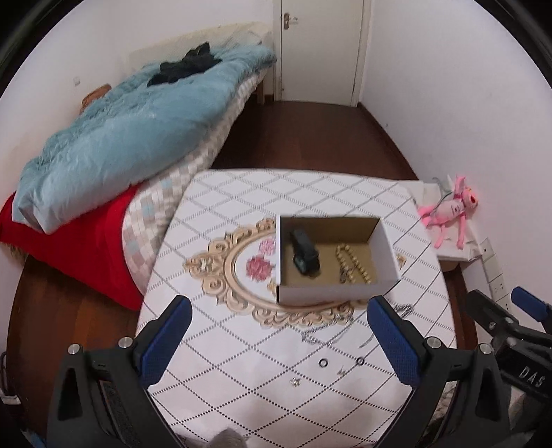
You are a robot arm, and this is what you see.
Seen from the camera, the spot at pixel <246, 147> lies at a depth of 139.5 cm.
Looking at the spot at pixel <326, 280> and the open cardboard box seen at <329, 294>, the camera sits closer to the open cardboard box seen at <329, 294>.
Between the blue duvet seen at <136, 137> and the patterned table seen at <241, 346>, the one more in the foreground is the patterned table.
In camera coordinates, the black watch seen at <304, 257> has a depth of 31.0 cm.
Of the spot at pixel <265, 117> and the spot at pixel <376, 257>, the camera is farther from the spot at pixel <265, 117>.
